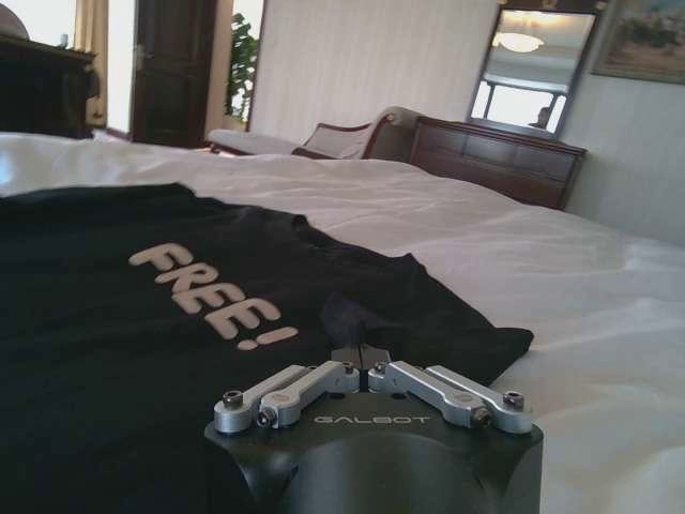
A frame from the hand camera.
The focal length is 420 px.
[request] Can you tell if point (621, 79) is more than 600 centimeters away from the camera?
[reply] No.
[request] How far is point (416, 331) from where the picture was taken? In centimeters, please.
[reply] 34.4 centimeters from the camera.
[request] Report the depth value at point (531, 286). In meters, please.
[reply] I'd estimate 0.522 meters.
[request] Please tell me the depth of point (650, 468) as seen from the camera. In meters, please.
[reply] That's 0.247 meters.
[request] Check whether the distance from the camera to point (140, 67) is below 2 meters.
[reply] No.
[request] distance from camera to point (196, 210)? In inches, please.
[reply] About 19.2 inches.
